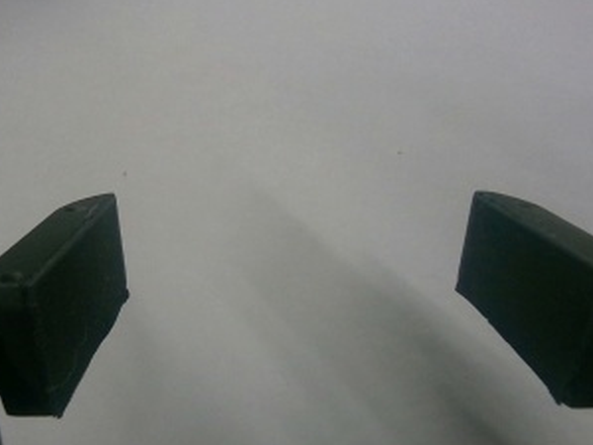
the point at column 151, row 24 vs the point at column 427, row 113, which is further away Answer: The point at column 151, row 24.
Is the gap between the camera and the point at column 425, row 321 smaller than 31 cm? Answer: Yes.
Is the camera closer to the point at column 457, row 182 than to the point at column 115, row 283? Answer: No.
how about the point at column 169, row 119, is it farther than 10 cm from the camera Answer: Yes.
